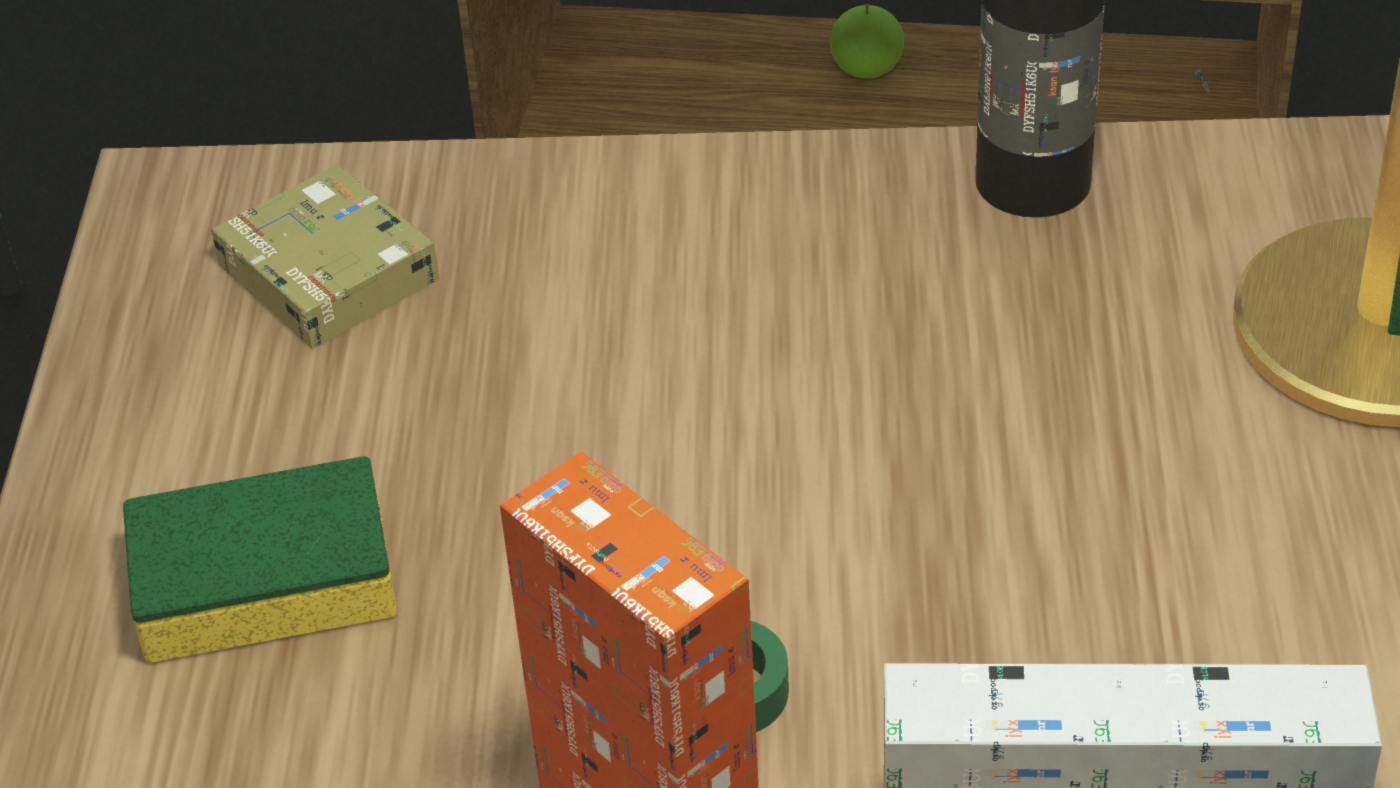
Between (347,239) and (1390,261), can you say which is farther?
(347,239)

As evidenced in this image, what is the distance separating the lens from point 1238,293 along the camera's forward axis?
1.270 meters

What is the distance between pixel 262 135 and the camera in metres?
2.868

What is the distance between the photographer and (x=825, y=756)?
1.091 meters

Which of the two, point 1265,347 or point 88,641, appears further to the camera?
point 1265,347

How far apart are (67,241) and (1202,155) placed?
5.470 feet

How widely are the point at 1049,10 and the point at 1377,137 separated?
23.1 cm

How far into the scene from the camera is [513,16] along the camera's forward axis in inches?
92.18

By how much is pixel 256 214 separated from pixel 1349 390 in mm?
547

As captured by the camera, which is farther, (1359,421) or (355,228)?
(355,228)

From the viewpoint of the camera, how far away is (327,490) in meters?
1.171

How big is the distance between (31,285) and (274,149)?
137.5cm

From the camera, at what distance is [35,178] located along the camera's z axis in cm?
283.1

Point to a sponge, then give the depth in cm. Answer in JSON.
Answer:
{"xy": [257, 559], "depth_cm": 114.2}

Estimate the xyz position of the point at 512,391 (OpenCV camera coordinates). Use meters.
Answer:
(-0.091, -0.001, 1.261)

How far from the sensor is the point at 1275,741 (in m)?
0.979

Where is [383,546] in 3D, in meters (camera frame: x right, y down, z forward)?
(-0.139, 0.067, 1.145)

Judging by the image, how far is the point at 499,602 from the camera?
1.162 m
